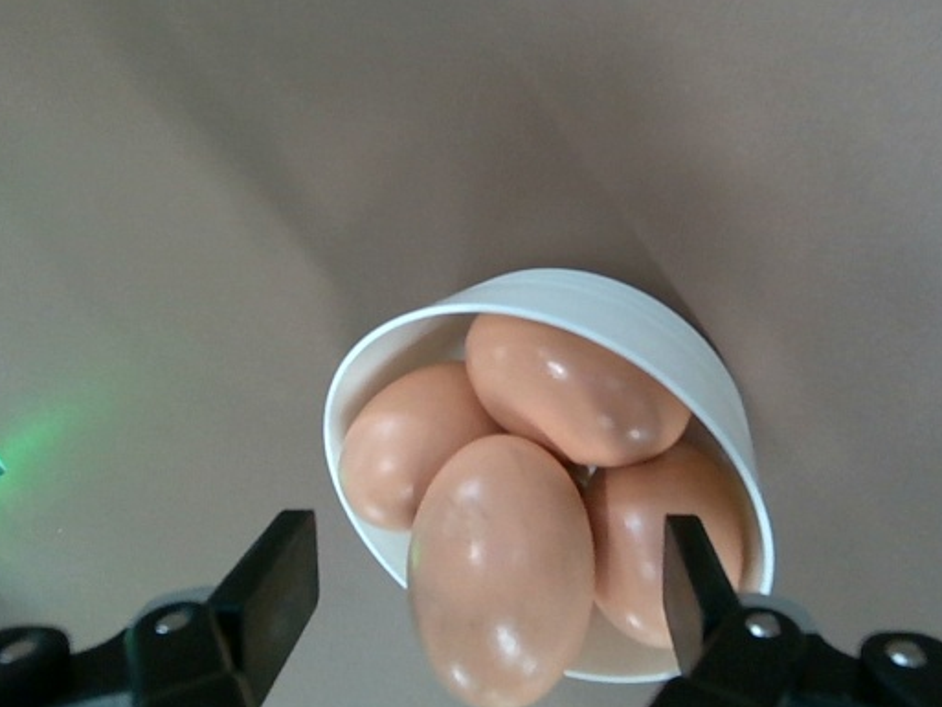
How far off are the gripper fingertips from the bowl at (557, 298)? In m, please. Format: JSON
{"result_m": 0.057}
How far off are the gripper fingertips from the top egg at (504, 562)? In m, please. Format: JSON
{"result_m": 0.012}
